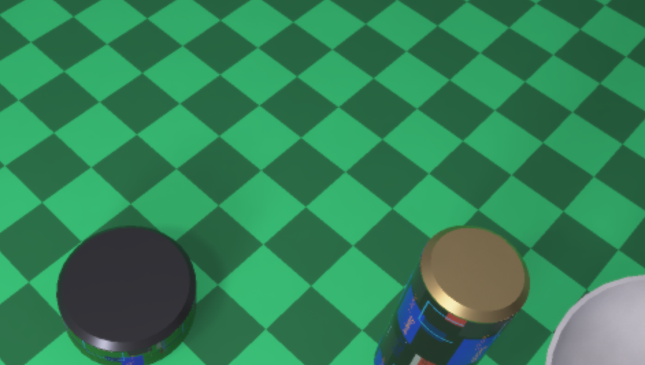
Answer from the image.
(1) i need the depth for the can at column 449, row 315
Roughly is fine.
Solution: approximately 38 cm
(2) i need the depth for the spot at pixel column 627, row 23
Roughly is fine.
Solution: approximately 70 cm
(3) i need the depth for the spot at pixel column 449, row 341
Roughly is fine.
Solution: approximately 40 cm
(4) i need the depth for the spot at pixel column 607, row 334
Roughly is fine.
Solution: approximately 51 cm
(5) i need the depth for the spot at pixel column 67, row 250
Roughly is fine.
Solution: approximately 51 cm
